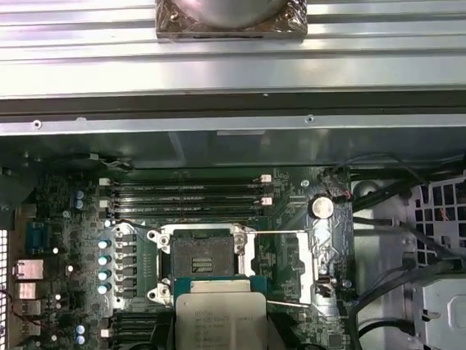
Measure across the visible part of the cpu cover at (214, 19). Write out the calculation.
Physical size ≈ 15.6 cm
Endpoints: (156, 19), (306, 19)
Size in pixels = 306 − 156 = 150 px
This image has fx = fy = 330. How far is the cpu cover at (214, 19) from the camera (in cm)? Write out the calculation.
Depth = focal length × physical size / size in pixels = 330 × 15.6 / 150 = 34.3 cm
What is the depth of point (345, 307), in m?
0.30
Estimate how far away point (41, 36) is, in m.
0.34
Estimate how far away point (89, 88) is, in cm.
33.8
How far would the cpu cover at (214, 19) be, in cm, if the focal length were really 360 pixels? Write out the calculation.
Depth = focal length × physical size / size in pixels = 360 × 15.6 / 150 = 37.4 cm
